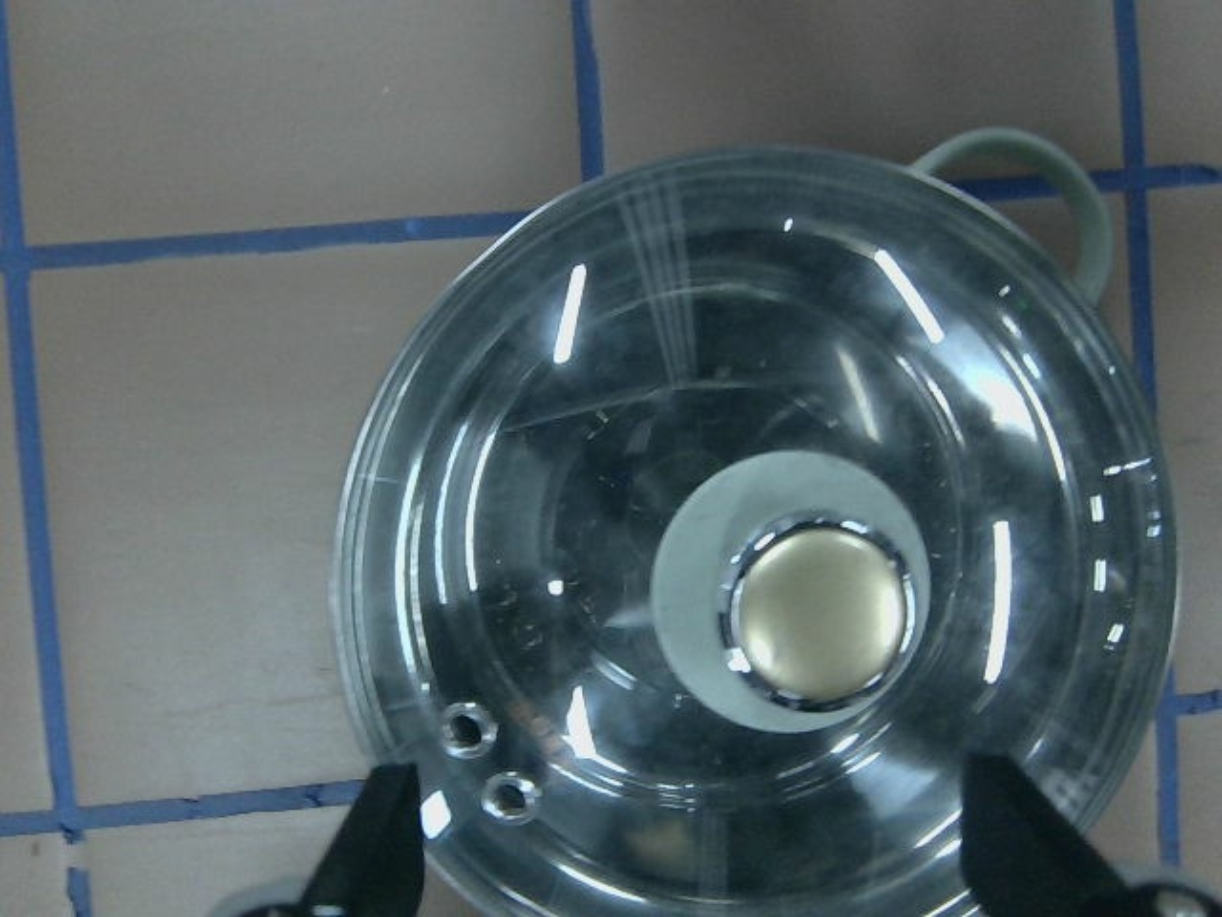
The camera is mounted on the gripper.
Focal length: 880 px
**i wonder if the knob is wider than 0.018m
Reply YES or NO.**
YES

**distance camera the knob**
0.19m

